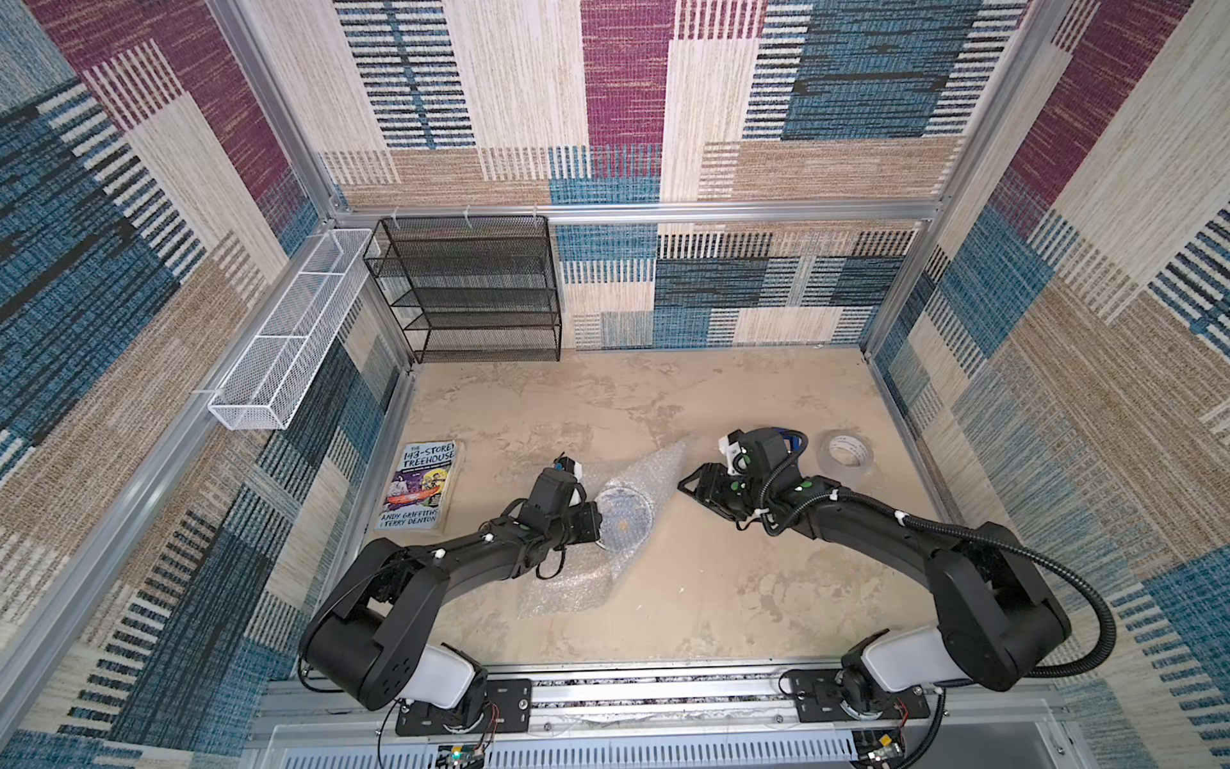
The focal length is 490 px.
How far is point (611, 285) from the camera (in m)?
1.124
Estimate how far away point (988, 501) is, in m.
0.888
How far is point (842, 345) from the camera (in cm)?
127.0
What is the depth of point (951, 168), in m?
0.911
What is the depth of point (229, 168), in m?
0.715
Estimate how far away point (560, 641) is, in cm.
81.4
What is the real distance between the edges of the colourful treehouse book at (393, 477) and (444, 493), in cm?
12.0
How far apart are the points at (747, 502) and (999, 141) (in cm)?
76.6
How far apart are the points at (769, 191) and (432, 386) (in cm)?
85.7
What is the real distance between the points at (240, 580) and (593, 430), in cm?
65.3
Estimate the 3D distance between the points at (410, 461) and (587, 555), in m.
0.424
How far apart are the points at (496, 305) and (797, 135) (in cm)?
72.3
